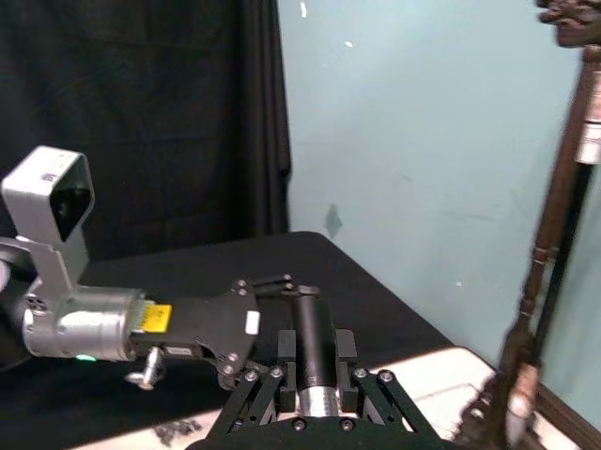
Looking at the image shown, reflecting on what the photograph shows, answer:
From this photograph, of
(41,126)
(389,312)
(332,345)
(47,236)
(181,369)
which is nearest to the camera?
(332,345)

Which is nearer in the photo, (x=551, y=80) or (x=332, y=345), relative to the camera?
(x=332, y=345)

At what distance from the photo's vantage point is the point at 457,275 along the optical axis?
1.482 feet

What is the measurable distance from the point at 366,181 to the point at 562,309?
342 mm

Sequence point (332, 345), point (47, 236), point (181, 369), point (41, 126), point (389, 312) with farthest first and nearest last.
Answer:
point (41, 126)
point (389, 312)
point (181, 369)
point (47, 236)
point (332, 345)

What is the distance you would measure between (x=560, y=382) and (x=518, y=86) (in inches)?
11.19

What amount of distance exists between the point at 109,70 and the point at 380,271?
0.68 m

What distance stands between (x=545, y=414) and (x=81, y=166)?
0.34 meters

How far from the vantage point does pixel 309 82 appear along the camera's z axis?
2.488 ft

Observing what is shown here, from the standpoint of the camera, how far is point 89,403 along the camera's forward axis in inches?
14.96

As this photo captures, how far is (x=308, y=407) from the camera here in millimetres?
133

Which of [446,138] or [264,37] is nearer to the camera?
[446,138]

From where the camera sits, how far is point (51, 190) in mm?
188

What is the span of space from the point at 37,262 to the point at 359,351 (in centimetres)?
34.9

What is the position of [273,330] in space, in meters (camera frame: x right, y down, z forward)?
(-0.032, 0.140, 0.492)

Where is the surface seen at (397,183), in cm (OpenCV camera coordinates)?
(14.5, -6.1, 53.7)

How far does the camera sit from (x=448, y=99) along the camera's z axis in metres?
0.43

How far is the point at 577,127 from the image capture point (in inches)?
7.55

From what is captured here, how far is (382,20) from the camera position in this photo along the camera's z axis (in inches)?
20.09

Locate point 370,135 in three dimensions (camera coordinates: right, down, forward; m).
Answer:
(0.114, -0.142, 0.584)

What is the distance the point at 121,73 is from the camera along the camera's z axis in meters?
0.77

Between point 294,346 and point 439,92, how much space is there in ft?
1.29
